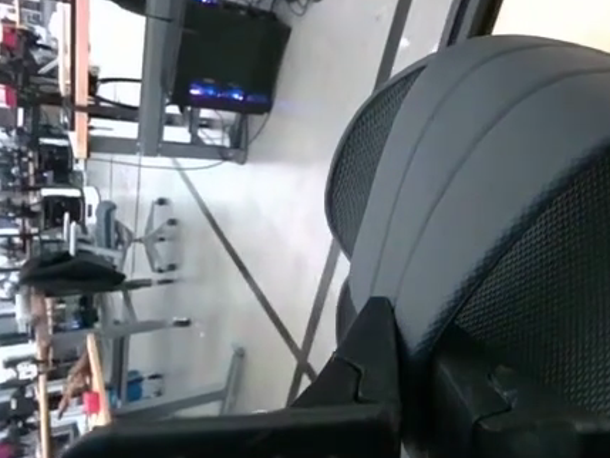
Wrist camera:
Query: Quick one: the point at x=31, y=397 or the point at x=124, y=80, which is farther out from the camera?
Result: point at x=31, y=397
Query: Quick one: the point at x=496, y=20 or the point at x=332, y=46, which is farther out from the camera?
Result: point at x=332, y=46
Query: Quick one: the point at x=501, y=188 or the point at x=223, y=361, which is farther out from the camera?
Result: point at x=223, y=361
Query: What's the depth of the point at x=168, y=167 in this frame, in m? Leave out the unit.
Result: 4.05
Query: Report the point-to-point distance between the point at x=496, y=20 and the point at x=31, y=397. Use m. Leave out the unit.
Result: 4.57
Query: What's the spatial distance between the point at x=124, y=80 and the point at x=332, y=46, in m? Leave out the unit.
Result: 1.54
